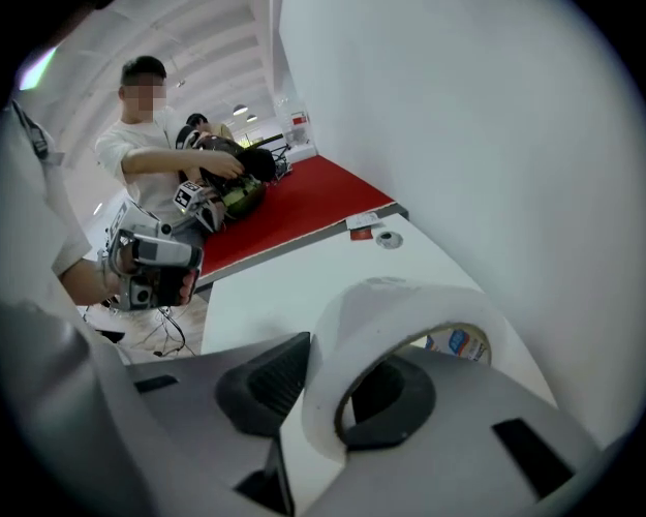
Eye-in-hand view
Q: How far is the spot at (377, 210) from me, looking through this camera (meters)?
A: 0.488 meters
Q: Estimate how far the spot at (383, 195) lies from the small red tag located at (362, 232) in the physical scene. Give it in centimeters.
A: 24.0 centimeters
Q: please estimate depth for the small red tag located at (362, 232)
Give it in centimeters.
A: 42.2 centimeters
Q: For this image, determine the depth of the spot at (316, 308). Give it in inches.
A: 11.9 inches
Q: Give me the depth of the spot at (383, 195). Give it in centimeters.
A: 54.6 centimeters
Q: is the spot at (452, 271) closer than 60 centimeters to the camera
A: yes
